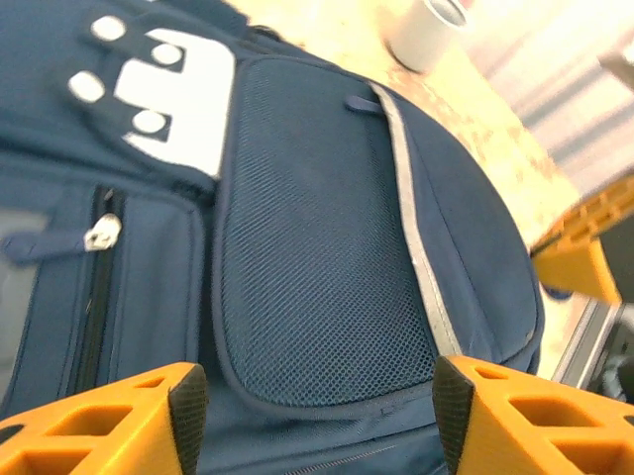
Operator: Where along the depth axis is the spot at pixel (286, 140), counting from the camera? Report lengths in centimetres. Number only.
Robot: 23.0
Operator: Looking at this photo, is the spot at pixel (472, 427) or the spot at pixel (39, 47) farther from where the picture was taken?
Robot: spot at pixel (39, 47)
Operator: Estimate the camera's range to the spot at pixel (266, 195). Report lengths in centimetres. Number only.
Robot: 20.7
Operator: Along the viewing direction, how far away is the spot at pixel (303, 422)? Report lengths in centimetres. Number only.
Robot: 16.4
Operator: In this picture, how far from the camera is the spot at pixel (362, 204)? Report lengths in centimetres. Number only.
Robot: 22.1
